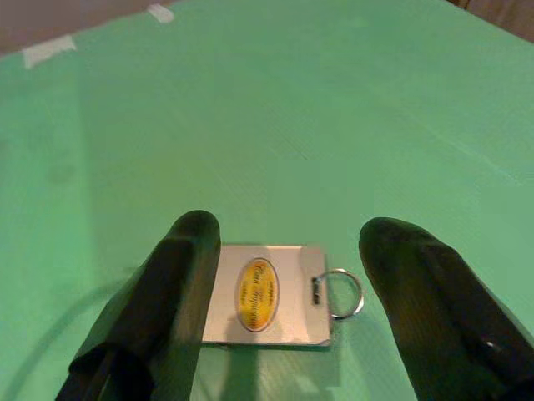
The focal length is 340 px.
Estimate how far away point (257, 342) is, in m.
0.164
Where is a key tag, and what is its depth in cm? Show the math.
Location: (265, 294)
Edge pixels: (282, 344), (284, 245)
Apparent size = √((284 - 282)² + (344 - 245)²) = 99 px
Actual size ≈ 5.2 cm
Distance from the camera = focal length × actual size / apparent size = 340 × 5.2 / 99 = 17.9 cm
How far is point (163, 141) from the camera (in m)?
0.248
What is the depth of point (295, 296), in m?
0.176
